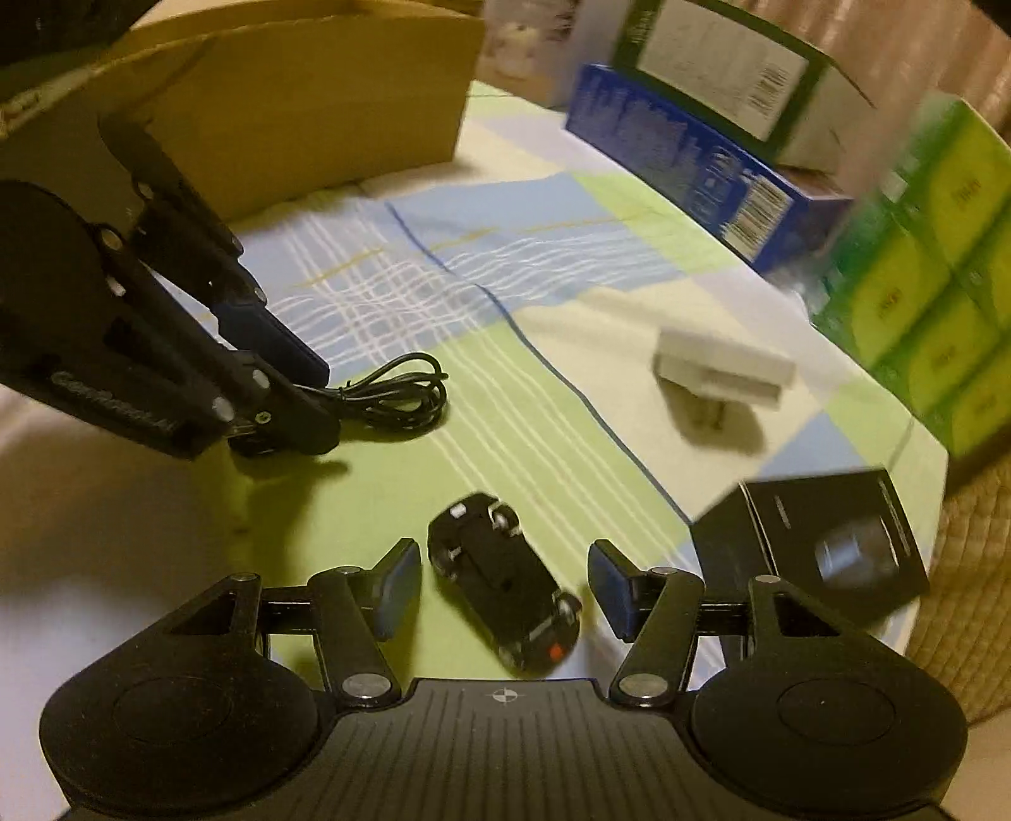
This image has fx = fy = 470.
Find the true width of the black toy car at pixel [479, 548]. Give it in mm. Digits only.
28
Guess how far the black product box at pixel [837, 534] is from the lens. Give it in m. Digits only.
0.164
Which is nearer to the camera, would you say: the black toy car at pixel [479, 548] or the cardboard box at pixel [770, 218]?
black toy car
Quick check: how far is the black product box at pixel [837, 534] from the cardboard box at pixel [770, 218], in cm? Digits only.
29.5
